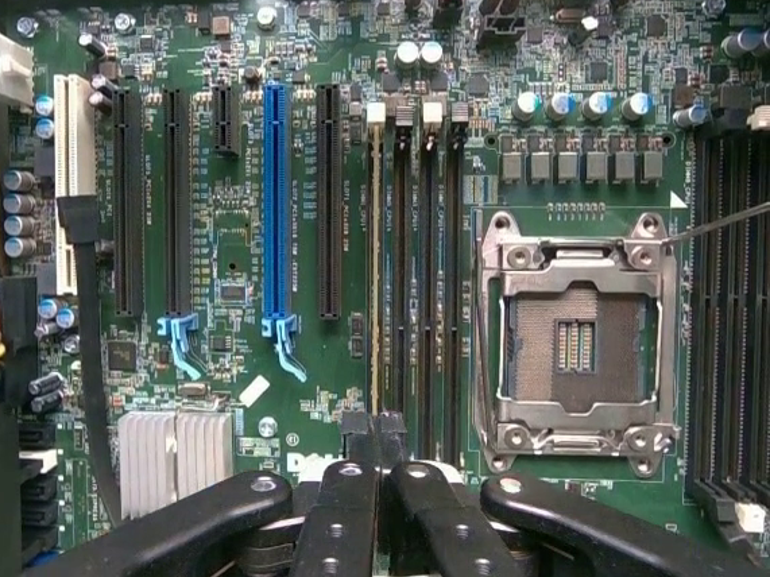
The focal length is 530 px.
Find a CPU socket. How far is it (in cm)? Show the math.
Pixel: (576, 314)
Edge pixels: (577, 237), (577, 454)
Span in pixels = 454 − 237 = 217 px
Real span ≈ 8.5 cm
Distance from the camera = focal length × real span ÷ span in pixels = 530 × 8.5 ÷ 217 = 20.8 cm
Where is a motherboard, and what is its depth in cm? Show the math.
Pixel: (394, 193)
Edge pixels: (10, 253), (692, 246)
Span in pixels = √((692 − 10)² + (253 − 246)²) = 682 px
Real span ≈ 27.3 cm
Distance from the camera = focal length × real span ÷ span in pixels = 530 × 27.3 ÷ 682 = 21.2 cm
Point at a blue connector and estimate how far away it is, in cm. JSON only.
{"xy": [171, 328], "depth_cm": 20.7}
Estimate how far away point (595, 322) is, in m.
0.205
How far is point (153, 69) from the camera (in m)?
0.218
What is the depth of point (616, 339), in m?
0.205
